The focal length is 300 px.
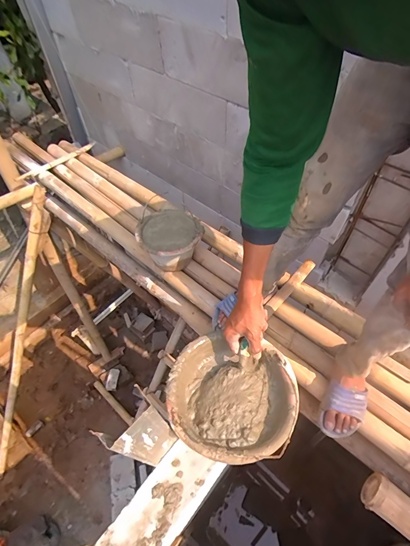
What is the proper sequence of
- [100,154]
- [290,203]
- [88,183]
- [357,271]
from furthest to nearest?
[100,154], [88,183], [357,271], [290,203]

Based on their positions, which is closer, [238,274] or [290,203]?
[290,203]

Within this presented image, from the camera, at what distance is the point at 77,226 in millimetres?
1596

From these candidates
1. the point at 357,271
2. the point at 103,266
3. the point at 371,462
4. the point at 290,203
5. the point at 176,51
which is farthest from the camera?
the point at 103,266

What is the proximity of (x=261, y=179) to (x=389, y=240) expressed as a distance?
986 millimetres

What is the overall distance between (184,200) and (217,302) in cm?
85.0

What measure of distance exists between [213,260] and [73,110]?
57.55 inches

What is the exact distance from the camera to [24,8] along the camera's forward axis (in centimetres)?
155.6

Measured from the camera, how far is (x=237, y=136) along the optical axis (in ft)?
4.184

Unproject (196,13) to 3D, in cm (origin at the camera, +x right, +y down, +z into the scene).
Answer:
(-2.7, -85.3, 102.4)

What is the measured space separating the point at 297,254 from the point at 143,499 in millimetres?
705

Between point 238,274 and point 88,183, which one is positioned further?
point 88,183

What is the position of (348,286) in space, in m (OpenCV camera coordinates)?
(0.680, 0.066, 1.424)

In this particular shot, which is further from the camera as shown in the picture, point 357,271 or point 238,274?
point 357,271

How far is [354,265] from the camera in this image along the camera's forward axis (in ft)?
4.641

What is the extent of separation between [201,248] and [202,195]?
1.671ft

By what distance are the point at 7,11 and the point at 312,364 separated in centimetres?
227.4

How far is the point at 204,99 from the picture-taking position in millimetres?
1265

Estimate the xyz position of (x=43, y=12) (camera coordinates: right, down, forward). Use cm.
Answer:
(-76.5, -123.9, 150.0)

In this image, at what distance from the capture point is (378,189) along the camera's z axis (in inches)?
42.41

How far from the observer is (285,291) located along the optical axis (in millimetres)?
1123

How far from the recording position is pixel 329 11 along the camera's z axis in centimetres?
23.7

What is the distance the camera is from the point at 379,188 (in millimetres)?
1075
